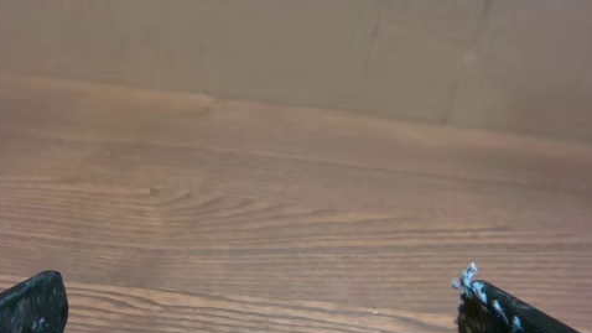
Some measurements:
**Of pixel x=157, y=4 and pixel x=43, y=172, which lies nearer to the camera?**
pixel x=43, y=172

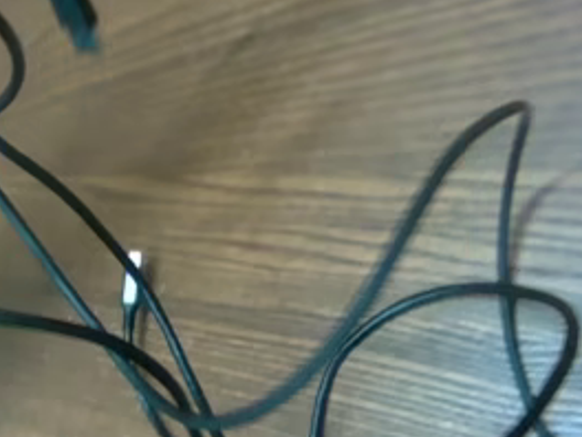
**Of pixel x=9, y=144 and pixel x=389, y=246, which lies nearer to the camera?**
pixel x=389, y=246

